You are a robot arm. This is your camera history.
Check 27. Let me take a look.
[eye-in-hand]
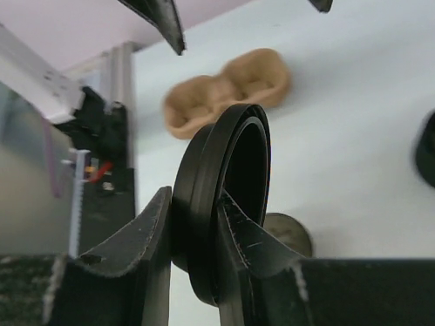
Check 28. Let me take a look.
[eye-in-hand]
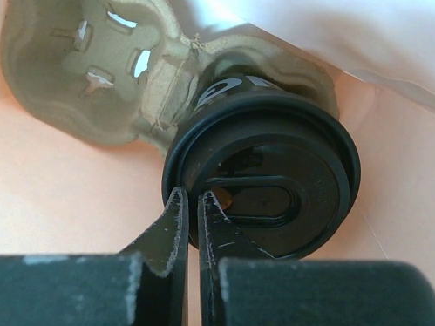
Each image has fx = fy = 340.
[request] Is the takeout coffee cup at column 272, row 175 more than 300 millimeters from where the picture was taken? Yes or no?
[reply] no
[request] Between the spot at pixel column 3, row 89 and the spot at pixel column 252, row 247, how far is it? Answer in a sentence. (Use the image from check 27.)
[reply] The vector from the spot at pixel column 252, row 247 to the spot at pixel column 3, row 89 has a length of 1012 millimeters.
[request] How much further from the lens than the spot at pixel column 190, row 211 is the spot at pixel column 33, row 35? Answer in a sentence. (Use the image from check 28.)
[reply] The additional distance from the camera to the spot at pixel column 33, row 35, beyond the spot at pixel column 190, row 211, is 84 millimeters.
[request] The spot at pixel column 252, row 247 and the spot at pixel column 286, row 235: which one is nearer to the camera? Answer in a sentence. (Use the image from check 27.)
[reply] Of the spot at pixel column 286, row 235 and the spot at pixel column 252, row 247, the one nearer the lens is the spot at pixel column 252, row 247.
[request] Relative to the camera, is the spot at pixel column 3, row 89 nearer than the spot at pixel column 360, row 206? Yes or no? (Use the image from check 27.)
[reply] no
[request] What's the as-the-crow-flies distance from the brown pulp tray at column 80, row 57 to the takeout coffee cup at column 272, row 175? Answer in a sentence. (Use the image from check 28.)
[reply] The direct distance between the brown pulp tray at column 80, row 57 and the takeout coffee cup at column 272, row 175 works out to 173 millimeters.
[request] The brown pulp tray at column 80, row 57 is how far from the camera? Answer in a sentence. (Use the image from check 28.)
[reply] The z-distance from the camera to the brown pulp tray at column 80, row 57 is 232 millimeters.
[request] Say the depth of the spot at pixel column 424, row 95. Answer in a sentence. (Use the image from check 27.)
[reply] Relative to the camera, the spot at pixel column 424, row 95 sits at a depth of 497 millimeters.
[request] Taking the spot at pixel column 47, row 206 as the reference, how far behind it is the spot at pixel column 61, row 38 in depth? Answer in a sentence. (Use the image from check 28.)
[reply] How much farther the spot at pixel column 61, row 38 is than the spot at pixel column 47, row 206 from the camera: 53 millimeters.
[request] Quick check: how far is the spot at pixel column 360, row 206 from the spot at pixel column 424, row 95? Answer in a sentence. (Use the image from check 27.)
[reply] The direct distance between the spot at pixel column 360, row 206 and the spot at pixel column 424, row 95 works out to 192 millimeters.
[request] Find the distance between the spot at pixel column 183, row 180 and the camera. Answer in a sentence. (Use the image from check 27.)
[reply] The spot at pixel column 183, row 180 sits 127 millimeters from the camera.
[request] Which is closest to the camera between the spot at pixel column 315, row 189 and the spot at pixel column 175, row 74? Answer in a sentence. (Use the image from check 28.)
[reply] Comparing how far the spot at pixel column 315, row 189 and the spot at pixel column 175, row 74 are from the camera, the nearer is the spot at pixel column 315, row 189.
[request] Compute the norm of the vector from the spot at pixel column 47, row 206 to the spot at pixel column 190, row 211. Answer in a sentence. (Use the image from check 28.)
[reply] From the spot at pixel column 47, row 206 to the spot at pixel column 190, row 211 it is 89 millimeters.
